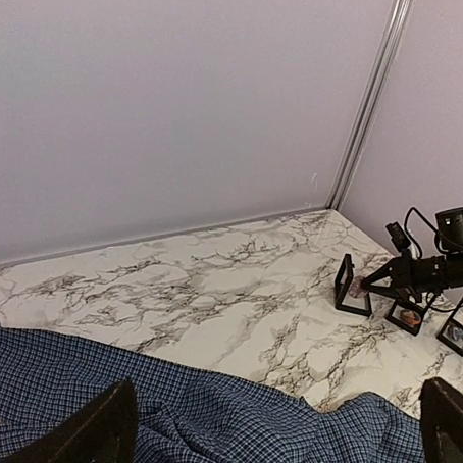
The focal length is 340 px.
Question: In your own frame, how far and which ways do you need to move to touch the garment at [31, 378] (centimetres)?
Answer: 30.2 cm left, 21.9 cm down and 14.9 cm forward, relative to the hand.

